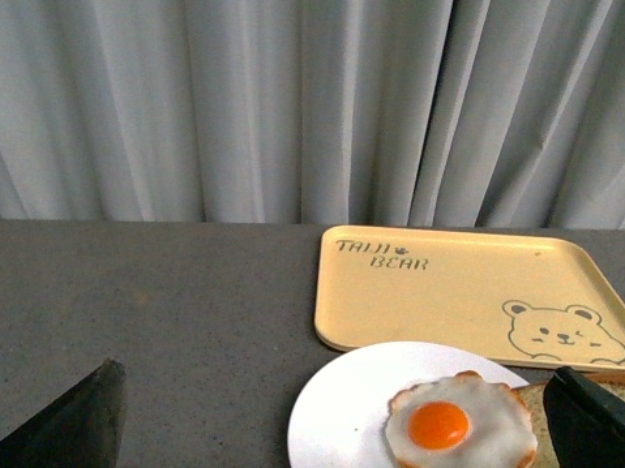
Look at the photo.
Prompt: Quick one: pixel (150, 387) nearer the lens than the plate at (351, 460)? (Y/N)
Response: N

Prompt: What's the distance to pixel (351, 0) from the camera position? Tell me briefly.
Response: 54.5 centimetres, roughly.

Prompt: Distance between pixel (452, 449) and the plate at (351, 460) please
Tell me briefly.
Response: About 7.0 centimetres.

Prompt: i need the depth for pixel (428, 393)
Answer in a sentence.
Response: It's roughly 40.2 centimetres from the lens.

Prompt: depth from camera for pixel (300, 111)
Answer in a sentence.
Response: It's 63.6 centimetres away.

